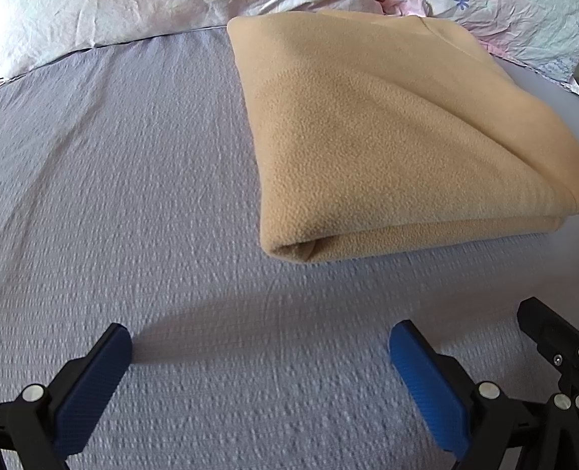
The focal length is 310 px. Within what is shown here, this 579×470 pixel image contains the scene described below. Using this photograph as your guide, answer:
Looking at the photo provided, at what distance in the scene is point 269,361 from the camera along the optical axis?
0.11m

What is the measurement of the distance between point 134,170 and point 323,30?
0.14 meters

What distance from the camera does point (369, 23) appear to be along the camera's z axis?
0.19m

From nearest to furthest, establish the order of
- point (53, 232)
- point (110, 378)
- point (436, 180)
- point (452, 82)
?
1. point (110, 378)
2. point (436, 180)
3. point (53, 232)
4. point (452, 82)

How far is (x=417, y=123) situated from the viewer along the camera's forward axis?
118 millimetres

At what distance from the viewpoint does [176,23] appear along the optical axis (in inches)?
10.12

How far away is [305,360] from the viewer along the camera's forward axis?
0.11 metres

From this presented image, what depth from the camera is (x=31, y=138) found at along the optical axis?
17.2cm

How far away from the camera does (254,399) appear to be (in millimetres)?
101

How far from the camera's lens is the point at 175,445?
0.09m

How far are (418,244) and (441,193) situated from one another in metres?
0.03

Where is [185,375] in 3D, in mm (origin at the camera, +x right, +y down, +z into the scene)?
(-38, 53, 104)

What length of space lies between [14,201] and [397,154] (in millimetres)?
216

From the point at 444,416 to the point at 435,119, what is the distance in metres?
0.12

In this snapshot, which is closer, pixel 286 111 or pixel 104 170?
pixel 286 111

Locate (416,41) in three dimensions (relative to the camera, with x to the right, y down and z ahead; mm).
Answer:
(98, -143, 184)

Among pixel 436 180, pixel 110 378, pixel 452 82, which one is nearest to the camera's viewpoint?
pixel 110 378

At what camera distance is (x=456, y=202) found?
0.346 feet

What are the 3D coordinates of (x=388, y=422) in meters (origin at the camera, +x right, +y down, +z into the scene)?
(0.039, 0.071, 0.099)

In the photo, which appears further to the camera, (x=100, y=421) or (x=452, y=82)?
(x=452, y=82)

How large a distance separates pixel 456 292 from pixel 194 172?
0.481ft

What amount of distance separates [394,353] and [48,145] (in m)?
0.25

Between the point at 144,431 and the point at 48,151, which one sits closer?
the point at 144,431
